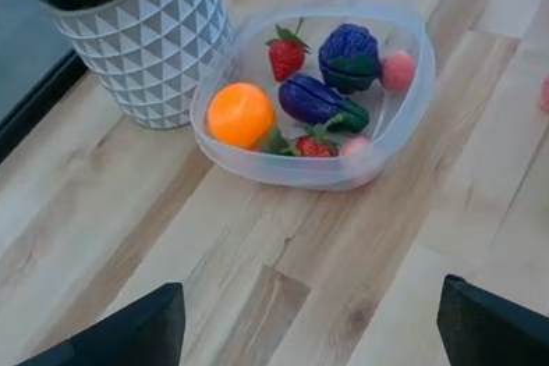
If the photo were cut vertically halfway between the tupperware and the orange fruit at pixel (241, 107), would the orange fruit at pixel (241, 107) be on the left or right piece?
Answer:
left
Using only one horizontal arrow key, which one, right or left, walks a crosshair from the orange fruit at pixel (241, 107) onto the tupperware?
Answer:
right
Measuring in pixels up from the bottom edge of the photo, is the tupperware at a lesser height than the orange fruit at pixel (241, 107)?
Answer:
yes
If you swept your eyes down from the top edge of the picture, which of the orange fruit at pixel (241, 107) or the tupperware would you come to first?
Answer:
the orange fruit
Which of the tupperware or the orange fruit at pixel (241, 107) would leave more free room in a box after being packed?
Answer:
the orange fruit
